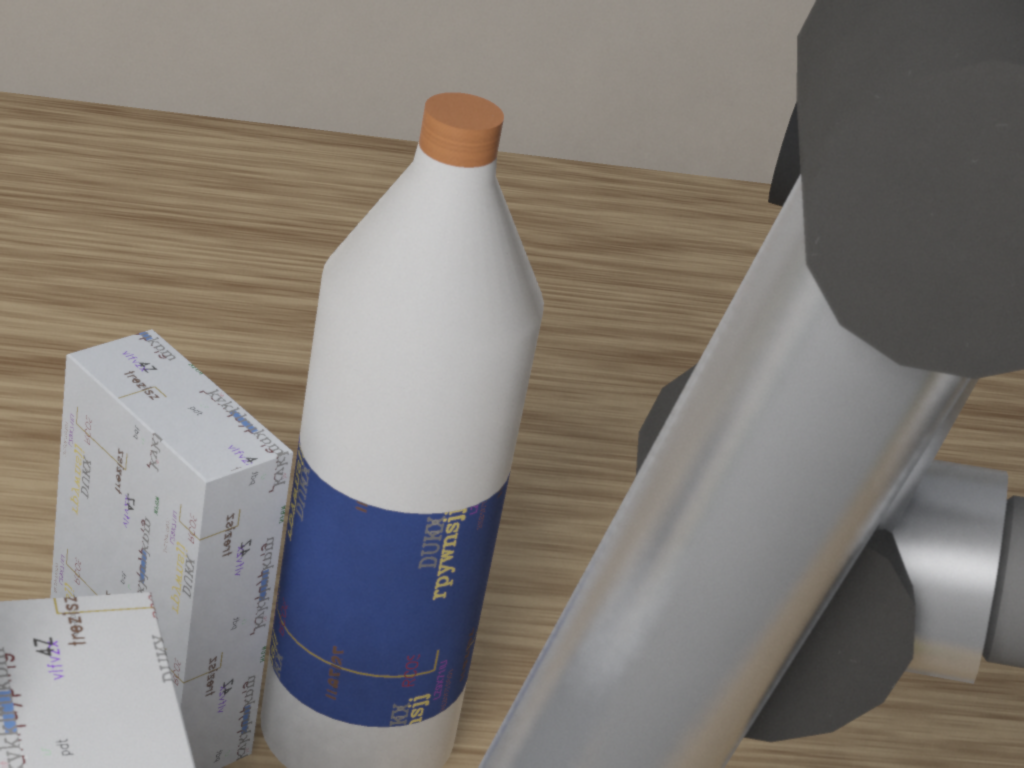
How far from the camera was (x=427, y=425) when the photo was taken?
2.754 feet

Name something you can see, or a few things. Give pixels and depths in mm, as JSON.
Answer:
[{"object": "box", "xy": [175, 523], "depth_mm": 866}]

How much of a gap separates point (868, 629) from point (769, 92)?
0.854m

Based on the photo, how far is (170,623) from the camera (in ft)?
2.921

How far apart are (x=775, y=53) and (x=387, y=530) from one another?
67.8cm

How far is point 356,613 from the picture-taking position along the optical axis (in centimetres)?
89.2

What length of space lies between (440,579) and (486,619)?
0.580 feet

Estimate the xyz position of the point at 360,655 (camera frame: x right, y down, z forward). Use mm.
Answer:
(-63, 113, 903)

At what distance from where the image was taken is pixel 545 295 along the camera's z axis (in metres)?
1.324

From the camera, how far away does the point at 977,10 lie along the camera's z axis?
20.87 inches

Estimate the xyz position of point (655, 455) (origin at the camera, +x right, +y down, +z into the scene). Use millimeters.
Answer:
(41, 21, 627)

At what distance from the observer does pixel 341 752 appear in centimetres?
93.4

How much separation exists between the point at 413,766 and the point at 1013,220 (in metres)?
0.496

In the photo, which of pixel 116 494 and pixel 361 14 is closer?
pixel 116 494

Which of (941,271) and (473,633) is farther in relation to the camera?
(473,633)

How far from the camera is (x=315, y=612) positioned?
0.902 m

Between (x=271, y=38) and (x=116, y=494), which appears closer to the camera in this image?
(x=116, y=494)

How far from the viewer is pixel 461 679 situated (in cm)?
94.3
